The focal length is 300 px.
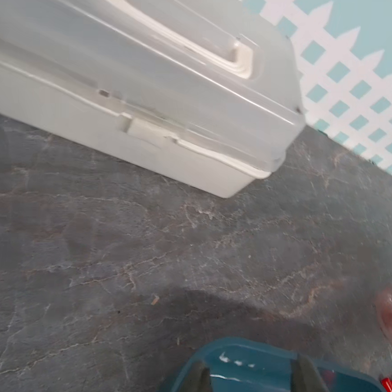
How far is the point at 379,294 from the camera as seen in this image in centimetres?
41.8

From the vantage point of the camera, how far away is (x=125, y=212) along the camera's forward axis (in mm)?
297

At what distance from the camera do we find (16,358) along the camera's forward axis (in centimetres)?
21.8

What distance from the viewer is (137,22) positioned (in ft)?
0.721

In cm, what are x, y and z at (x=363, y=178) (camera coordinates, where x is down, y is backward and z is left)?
(-3.3, -55.0, -33.2)

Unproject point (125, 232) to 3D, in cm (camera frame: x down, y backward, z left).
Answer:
(3.2, -28.8, 6.1)

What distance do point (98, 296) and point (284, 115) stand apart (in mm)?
208

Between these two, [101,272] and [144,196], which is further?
[144,196]

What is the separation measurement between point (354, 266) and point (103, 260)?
0.354m

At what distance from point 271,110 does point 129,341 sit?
212 mm

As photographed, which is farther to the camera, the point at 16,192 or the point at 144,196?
the point at 144,196

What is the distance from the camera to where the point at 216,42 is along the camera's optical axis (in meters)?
0.262

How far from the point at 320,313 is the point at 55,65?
0.354m

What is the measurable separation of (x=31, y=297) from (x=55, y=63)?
0.513ft

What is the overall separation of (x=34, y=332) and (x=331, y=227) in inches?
15.10

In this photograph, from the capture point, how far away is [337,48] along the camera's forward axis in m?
0.453

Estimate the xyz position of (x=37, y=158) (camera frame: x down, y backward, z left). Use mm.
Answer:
(-29, -284, 131)

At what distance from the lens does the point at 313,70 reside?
1.592ft

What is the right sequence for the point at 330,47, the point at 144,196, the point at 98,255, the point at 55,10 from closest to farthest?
the point at 55,10, the point at 98,255, the point at 144,196, the point at 330,47

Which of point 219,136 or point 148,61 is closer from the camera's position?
point 148,61

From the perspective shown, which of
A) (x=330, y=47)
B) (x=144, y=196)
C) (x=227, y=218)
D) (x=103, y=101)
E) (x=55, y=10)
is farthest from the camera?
(x=330, y=47)

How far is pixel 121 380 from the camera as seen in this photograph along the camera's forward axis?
235mm

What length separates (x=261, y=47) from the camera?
0.285m
